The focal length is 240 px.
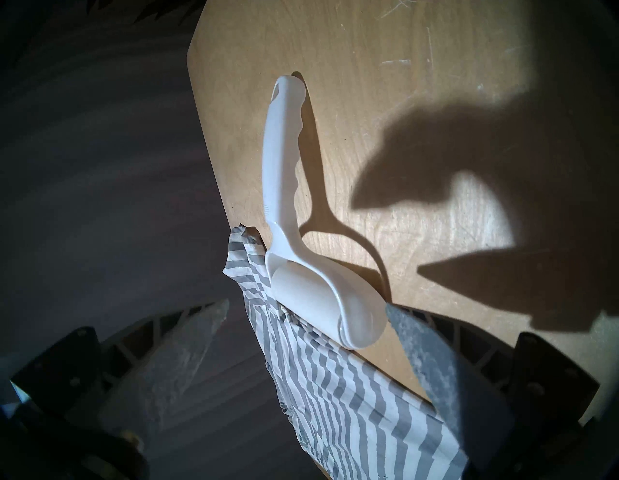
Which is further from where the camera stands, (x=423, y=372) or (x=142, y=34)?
(x=142, y=34)

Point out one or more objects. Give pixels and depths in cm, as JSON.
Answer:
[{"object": "roller", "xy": [282, 174], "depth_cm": 15.4}]

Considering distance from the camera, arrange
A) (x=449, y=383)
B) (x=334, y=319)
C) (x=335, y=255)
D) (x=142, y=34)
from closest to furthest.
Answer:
(x=449, y=383) < (x=334, y=319) < (x=335, y=255) < (x=142, y=34)

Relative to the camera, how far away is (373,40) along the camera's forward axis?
0.10 m

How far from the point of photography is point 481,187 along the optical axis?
0.300 ft

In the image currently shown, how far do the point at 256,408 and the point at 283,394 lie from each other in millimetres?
897

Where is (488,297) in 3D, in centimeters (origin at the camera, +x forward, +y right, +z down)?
(10.3, 8.8, 2.9)

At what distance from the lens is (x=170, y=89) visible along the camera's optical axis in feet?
2.58

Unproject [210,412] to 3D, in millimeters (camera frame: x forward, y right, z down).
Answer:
(1043, -476, 864)

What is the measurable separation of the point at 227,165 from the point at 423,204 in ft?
0.99

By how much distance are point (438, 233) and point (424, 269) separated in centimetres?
2.4

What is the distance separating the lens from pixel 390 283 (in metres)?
0.16

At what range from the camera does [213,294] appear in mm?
1037

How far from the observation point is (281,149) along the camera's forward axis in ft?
0.50

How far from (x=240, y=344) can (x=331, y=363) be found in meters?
0.98

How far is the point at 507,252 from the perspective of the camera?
9.0cm

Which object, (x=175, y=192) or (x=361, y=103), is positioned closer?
(x=361, y=103)

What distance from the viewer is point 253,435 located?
1210 millimetres
